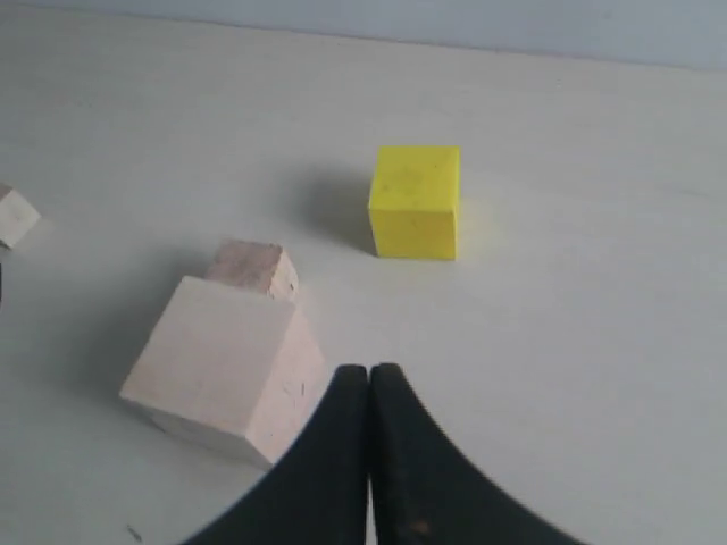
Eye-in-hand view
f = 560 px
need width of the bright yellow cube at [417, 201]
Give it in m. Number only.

0.063

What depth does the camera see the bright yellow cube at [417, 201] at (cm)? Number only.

38.7

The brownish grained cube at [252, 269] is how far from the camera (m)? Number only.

0.389

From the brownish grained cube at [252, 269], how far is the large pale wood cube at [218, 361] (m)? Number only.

0.087

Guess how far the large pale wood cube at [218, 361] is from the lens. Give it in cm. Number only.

31.8

